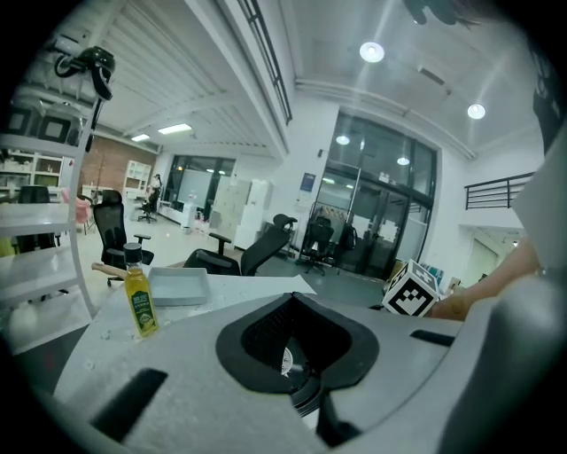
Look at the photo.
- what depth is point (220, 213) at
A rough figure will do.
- 3.12 meters
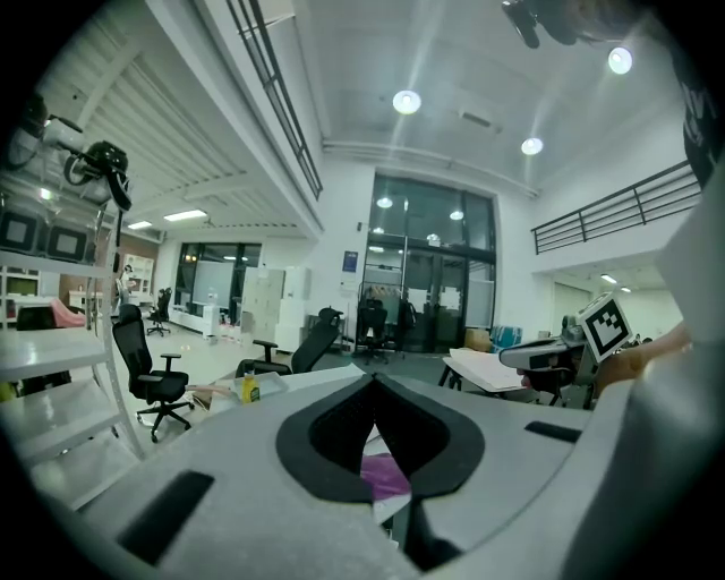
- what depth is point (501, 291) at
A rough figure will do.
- 3.78 meters
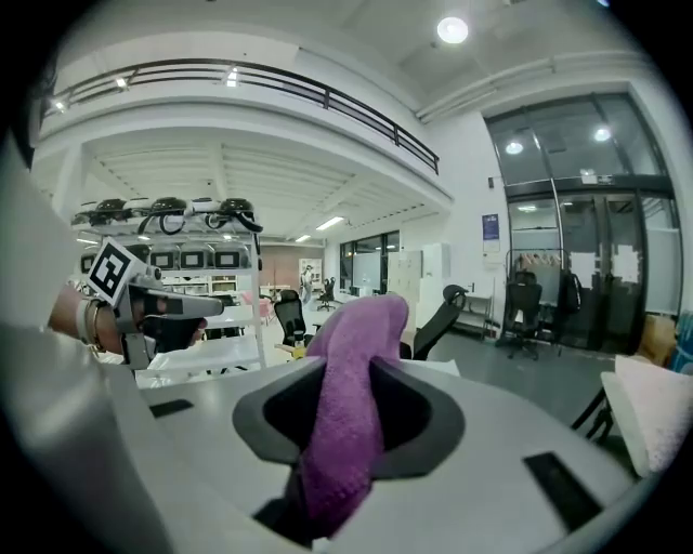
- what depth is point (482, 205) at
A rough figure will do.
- 2.35 meters
